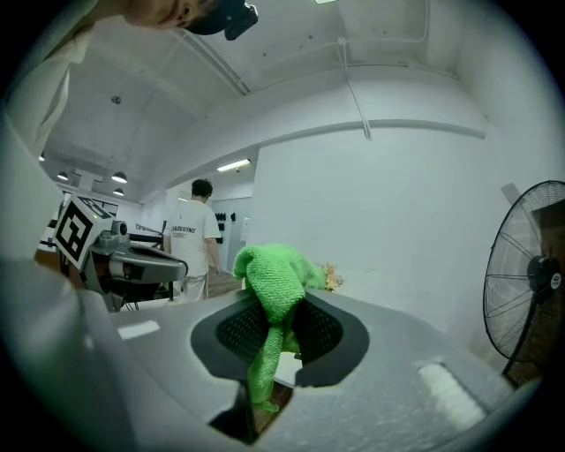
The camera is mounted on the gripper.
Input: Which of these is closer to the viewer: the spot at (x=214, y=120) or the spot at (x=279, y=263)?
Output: the spot at (x=279, y=263)
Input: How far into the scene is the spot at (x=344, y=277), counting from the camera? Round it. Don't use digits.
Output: seventy-eight centimetres
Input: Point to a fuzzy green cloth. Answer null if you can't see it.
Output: (x=272, y=285)
